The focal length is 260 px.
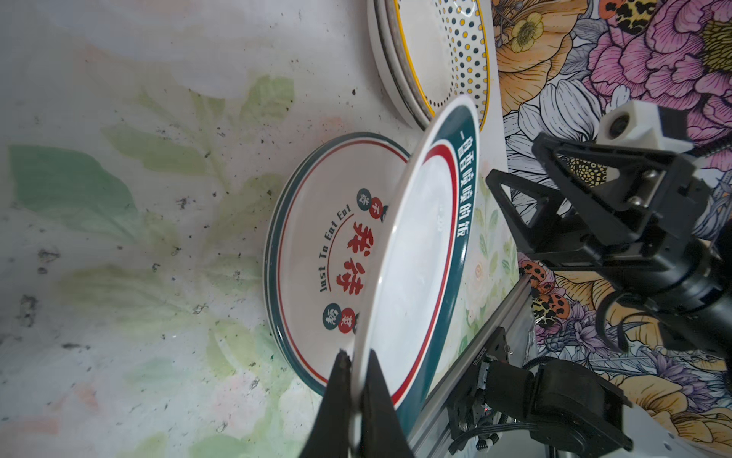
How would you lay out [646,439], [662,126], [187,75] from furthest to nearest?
[646,439] → [662,126] → [187,75]

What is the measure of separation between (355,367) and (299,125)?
0.172 metres

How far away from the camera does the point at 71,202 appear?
0.117 meters

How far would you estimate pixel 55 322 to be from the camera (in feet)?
0.369

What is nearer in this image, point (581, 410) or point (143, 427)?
point (143, 427)

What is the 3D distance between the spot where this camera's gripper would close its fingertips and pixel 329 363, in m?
0.104

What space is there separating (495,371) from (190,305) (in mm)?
406

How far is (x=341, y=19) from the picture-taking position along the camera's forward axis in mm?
233

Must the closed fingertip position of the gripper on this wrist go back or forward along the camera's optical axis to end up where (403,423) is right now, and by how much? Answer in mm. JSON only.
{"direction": "forward", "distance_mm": 58}

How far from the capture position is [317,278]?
193mm

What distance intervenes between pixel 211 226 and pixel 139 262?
0.122ft

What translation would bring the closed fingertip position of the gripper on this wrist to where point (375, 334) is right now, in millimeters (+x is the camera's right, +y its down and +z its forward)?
(9, 3, 34)

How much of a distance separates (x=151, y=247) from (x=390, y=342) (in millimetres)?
137

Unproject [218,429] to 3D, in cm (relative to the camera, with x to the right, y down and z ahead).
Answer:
(-8.4, 11.7, 15.4)

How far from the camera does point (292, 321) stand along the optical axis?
0.165 meters

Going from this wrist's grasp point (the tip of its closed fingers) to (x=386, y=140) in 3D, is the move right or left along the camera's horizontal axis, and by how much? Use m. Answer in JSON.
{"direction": "right", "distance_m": 0.024}

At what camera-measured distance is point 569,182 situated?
0.604 feet

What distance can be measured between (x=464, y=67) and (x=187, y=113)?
32.6 centimetres

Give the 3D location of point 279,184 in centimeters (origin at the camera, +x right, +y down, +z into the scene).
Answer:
(-5.7, -2.6, 18.6)

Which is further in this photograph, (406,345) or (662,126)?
(662,126)

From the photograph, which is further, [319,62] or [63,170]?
[319,62]

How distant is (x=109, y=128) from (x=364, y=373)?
159mm

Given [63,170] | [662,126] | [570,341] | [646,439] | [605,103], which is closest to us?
[63,170]

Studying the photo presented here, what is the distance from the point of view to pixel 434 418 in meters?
0.314

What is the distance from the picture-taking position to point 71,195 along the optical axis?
117 mm

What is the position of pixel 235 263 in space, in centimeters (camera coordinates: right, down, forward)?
(-7.8, 2.5, 16.4)

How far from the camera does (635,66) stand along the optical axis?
0.439 metres
